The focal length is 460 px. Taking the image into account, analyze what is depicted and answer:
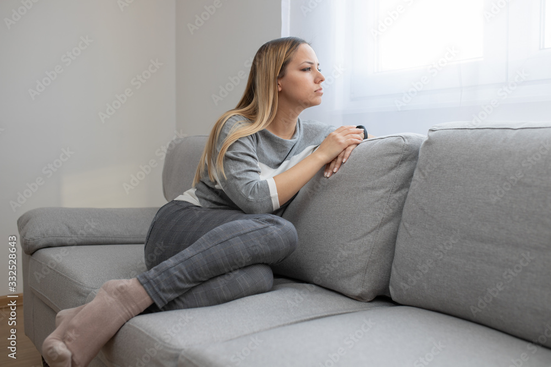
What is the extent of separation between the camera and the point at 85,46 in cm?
274

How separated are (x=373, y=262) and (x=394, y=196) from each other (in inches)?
7.0

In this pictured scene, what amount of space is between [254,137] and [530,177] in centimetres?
80

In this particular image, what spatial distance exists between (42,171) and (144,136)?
66cm

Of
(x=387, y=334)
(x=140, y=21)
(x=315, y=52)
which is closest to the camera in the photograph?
(x=387, y=334)

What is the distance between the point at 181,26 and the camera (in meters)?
3.07

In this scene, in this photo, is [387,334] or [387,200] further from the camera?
[387,200]

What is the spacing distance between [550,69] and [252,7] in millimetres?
1627

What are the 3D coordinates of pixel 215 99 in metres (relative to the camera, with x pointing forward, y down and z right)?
(2.76, -0.51, -0.36)

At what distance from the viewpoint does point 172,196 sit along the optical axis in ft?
7.09

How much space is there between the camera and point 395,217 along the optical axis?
118 centimetres

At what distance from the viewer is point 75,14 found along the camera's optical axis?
2.70m

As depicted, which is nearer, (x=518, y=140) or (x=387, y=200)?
(x=518, y=140)

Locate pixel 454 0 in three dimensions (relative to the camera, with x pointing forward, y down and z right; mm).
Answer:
(1498, -599, 584)

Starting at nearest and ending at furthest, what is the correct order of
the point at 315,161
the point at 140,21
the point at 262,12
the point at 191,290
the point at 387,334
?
1. the point at 387,334
2. the point at 191,290
3. the point at 315,161
4. the point at 262,12
5. the point at 140,21

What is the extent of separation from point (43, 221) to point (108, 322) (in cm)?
98

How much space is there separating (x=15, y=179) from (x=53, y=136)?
0.32 m

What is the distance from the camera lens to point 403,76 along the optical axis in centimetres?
166

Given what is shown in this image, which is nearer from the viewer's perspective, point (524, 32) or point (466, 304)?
point (466, 304)

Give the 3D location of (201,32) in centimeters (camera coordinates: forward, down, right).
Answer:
(288, -95, -46)

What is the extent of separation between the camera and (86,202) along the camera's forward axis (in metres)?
2.77

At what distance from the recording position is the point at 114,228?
1.90 metres

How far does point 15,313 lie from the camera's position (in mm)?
2395
